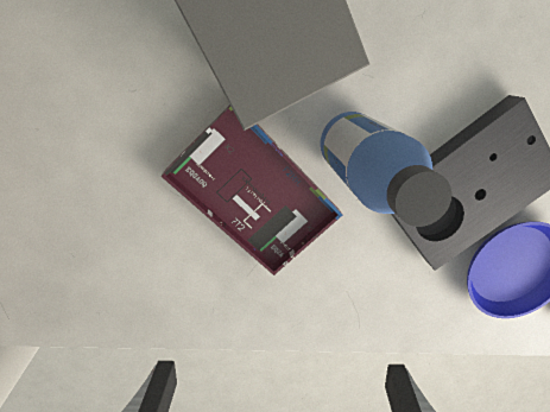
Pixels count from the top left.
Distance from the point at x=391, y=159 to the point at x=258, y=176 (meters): 0.139
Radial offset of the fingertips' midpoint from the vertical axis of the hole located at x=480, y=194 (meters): 0.193
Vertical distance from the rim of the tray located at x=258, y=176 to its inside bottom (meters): 0.013
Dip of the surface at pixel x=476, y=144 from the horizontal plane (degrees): 1
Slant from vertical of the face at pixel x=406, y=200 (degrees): 90
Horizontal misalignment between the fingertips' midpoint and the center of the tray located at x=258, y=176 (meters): 0.003
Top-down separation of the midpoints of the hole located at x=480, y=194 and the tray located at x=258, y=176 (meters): 0.192
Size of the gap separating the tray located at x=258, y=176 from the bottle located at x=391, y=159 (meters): 0.020
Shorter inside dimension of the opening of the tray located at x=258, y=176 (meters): 0.076
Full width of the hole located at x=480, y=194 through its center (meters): 0.011
